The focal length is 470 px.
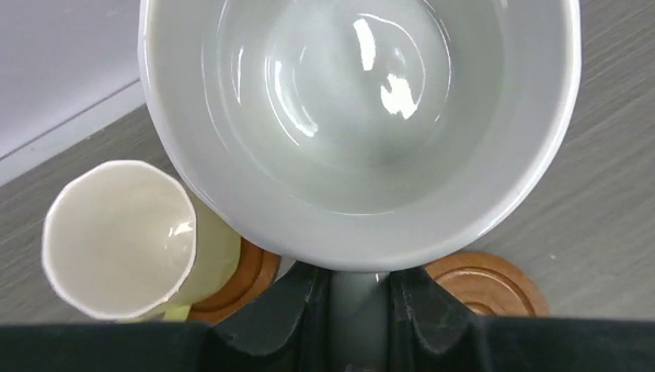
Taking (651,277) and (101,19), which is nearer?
(651,277)

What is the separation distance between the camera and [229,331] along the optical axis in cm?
7.7

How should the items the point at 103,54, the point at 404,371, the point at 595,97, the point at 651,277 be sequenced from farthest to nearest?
1. the point at 103,54
2. the point at 595,97
3. the point at 651,277
4. the point at 404,371

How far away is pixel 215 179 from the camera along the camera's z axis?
0.10m

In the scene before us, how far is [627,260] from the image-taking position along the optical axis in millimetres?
325

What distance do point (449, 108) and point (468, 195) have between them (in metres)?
0.03

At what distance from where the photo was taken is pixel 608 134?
34.3cm

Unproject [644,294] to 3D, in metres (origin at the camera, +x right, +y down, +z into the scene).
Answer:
(0.228, 0.078, 0.320)

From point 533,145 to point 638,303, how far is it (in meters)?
0.31

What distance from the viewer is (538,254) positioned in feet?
1.10

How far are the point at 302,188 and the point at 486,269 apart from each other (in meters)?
0.25

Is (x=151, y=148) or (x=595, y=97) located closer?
(x=595, y=97)

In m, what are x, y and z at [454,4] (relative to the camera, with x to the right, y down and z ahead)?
(0.030, -0.043, 0.111)

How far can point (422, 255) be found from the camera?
0.319 ft

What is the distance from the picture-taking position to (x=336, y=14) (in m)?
0.12

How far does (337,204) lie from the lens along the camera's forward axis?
0.363ft

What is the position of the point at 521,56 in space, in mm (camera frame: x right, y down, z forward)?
(41, -27, 97)

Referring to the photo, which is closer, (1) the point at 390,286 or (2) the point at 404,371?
(2) the point at 404,371

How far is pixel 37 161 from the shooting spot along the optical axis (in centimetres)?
40.2

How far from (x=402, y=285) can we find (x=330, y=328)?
0.02 m

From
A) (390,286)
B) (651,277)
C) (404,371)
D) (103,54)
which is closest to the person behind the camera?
(404,371)

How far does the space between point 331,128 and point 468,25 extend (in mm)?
42

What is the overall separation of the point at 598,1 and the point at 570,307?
24.2 centimetres
